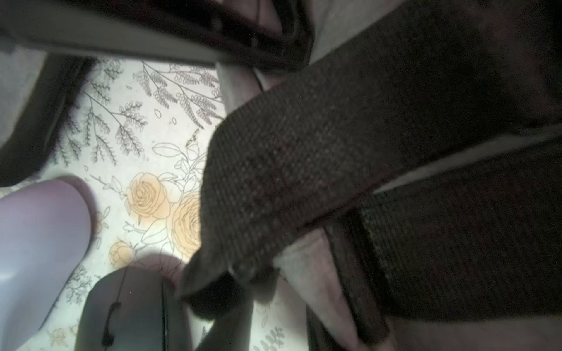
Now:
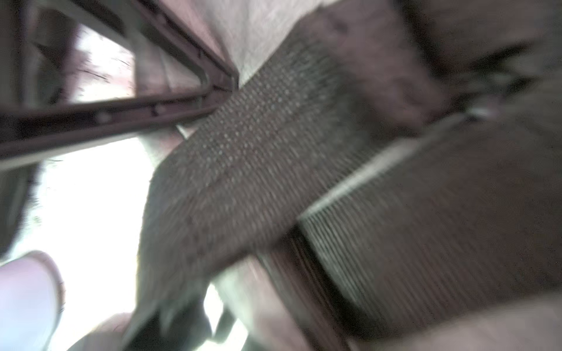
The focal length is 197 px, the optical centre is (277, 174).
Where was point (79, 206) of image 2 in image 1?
[122, 143]
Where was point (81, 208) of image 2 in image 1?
[124, 145]
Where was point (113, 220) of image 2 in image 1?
[158, 165]
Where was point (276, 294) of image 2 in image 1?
moved
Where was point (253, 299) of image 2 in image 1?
moved
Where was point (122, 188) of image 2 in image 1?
[171, 133]
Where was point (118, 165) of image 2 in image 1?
[170, 108]
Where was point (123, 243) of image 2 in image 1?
[166, 190]
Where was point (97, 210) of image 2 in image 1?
[142, 150]
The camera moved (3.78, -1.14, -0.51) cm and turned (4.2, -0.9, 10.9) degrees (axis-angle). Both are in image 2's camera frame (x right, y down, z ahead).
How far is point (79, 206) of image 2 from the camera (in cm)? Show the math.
Same point in image 1: (122, 143)
Lens distortion: small
With the camera's turn undone = (122, 143) rotated by (-4.2, 0.9, -10.9) degrees = (126, 187)
Parallax in x = 126 − 79 = 47 px
Pixels from centre = 126 − 277 = -151 px
Depth = (focal length × move right − pixels from centre × move ahead) / parallax = (197 × 3.78 − (-151) × (-0.51)) / 47 = (744.66 − 77.01) / 47 = 667.65 / 47 = 14.2 cm
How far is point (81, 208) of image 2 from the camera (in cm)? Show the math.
Same point in image 1: (124, 145)
Lens distortion: small
With the camera's turn undone = (124, 145) rotated by (-4.2, 0.9, -10.9) degrees = (128, 188)
Parallax in x = 128 − 81 = 47 px
Pixels from centre = 128 − 277 = -149 px
Depth = (focal length × move right − pixels from centre × move ahead) / parallax = (197 × 3.78 − (-149) × (-0.51)) / 47 = (744.66 − 75.99) / 47 = 668.67 / 47 = 14.2 cm
